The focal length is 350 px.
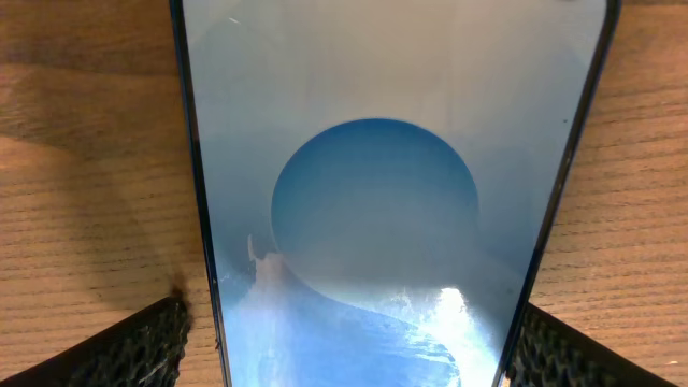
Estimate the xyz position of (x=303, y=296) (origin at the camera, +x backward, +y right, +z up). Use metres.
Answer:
(-0.080, -0.010, -0.023)

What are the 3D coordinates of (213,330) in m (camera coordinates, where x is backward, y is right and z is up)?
(-0.097, -0.037, -0.038)

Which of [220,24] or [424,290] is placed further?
[424,290]

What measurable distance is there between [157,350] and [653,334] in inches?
5.16

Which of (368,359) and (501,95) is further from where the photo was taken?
(368,359)

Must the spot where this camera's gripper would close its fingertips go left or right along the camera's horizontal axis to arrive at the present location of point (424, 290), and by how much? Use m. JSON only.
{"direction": "right", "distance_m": 0.018}

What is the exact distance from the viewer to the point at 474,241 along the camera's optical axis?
74 mm

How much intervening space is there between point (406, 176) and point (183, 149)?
0.049 metres

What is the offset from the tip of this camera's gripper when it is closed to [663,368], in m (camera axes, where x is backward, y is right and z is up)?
(-0.006, 0.094, -0.017)

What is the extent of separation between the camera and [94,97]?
7.2cm

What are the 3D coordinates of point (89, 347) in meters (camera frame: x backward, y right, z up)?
(-0.064, -0.048, -0.029)

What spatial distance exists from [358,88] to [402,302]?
0.049m

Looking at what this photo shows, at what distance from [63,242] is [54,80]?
0.132ft

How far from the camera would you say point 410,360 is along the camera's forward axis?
8.8 centimetres

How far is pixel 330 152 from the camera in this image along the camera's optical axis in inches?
2.61

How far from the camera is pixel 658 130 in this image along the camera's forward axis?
0.242 feet

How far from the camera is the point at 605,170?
0.077 metres

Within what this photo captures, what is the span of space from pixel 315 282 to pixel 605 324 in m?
0.082

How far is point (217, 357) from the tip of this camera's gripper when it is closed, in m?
0.040

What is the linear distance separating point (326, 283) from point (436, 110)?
44 mm

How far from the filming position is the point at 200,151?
0.217 feet

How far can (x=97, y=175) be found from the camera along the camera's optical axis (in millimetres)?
79

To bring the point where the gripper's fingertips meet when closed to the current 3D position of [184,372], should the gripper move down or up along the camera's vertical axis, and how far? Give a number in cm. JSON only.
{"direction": "down", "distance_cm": 2.0}

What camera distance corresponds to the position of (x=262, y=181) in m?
0.069
